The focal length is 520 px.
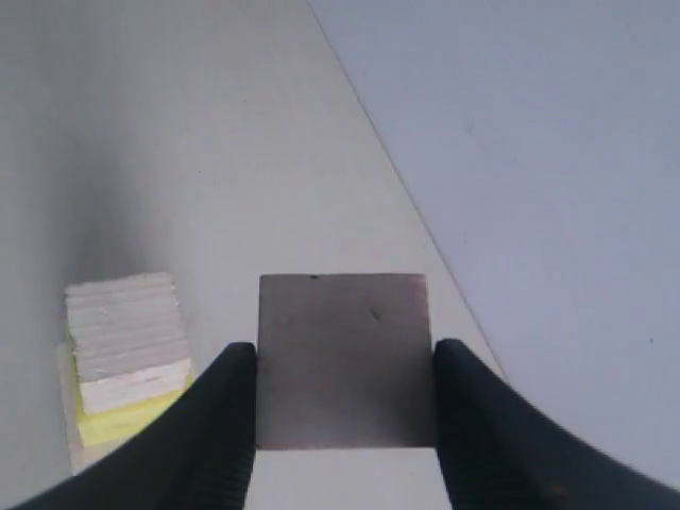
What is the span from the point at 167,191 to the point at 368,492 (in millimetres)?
491

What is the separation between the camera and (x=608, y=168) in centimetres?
37.3

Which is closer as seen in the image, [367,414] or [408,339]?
[367,414]

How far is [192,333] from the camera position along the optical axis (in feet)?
1.48

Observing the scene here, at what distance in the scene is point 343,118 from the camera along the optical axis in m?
0.65

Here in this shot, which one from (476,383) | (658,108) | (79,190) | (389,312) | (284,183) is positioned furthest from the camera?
(284,183)

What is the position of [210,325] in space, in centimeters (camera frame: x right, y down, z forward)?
(-11.2, 8.0, 46.0)

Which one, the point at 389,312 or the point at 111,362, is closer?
the point at 389,312

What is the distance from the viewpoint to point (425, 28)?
20.87 inches

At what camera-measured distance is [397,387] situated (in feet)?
0.36

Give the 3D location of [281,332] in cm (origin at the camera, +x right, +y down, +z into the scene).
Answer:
(-1.3, 2.2, 11.5)

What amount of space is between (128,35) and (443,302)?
472mm

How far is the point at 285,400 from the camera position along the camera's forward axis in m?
0.11

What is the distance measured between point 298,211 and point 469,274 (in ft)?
0.62

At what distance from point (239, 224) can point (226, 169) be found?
0.229 ft

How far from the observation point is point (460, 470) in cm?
6.9

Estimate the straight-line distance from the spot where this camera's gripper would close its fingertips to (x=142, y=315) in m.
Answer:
0.15

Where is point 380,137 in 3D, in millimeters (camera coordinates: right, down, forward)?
(52, -119, 646)

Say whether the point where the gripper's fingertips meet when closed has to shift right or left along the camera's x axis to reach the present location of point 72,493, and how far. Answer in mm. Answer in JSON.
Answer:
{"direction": "left", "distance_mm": 35}

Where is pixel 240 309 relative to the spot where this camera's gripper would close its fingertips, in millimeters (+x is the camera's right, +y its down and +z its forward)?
(-91, 35, 357)

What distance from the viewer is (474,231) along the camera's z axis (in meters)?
0.52

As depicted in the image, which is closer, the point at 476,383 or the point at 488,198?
the point at 476,383

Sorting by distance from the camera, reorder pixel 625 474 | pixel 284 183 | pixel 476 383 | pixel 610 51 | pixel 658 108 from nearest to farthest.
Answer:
pixel 625 474
pixel 476 383
pixel 658 108
pixel 610 51
pixel 284 183

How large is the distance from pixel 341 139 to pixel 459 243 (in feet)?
0.63

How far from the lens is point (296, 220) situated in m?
0.55

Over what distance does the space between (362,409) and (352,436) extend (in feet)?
0.05

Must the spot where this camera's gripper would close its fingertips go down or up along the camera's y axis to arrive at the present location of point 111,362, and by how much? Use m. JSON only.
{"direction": "down", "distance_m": 0.025}
